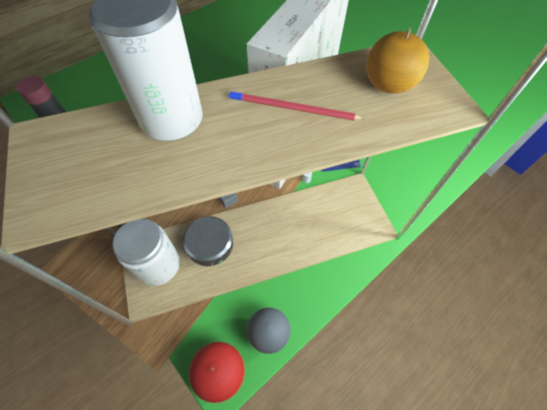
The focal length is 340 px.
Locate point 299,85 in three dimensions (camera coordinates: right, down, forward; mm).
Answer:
(30, -137, 390)

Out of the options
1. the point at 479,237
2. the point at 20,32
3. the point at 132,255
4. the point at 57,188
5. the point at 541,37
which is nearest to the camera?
the point at 57,188

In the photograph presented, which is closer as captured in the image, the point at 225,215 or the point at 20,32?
the point at 225,215

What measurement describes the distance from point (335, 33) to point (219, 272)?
45.1cm

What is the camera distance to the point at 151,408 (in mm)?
1174

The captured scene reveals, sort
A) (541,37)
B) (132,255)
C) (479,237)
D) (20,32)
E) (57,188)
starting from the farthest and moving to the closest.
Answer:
(479,237) → (541,37) → (20,32) → (132,255) → (57,188)

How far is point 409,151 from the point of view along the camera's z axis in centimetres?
73.6

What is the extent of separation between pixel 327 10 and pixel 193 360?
0.53 m

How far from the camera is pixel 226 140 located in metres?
0.35

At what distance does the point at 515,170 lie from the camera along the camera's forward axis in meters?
1.68

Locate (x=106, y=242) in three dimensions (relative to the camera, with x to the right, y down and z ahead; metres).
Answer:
(-0.307, 0.068, 0.623)

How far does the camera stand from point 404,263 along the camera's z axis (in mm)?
1446

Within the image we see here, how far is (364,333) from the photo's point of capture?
4.277ft

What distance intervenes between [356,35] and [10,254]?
0.94 m

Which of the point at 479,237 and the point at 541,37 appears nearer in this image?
the point at 541,37

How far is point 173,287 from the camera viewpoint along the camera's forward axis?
578mm

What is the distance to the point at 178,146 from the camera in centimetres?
34.4

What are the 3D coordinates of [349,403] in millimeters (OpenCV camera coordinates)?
(268, 695, 1188)

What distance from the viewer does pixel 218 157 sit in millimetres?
337

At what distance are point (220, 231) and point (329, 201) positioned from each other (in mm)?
222

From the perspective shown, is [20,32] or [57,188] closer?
[57,188]

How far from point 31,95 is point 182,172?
223 mm

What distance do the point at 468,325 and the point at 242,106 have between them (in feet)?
4.48
